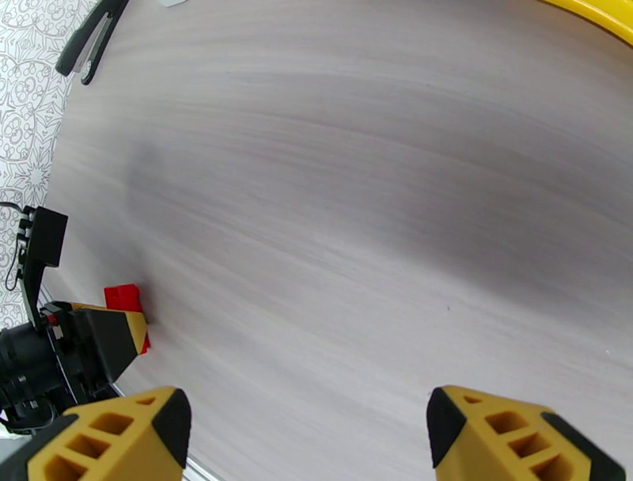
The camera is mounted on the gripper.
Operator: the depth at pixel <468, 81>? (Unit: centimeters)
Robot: 14.7 centimeters from the camera.
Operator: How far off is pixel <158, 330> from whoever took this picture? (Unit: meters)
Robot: I'd estimate 0.258 meters.
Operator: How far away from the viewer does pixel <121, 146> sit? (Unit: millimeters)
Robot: About 277 millimeters from the camera.
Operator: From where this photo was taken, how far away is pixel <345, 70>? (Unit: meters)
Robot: About 0.177 meters.
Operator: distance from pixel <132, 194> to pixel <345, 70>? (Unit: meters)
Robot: I'd say 0.212 meters.
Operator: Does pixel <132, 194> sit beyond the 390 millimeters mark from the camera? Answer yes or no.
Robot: No.
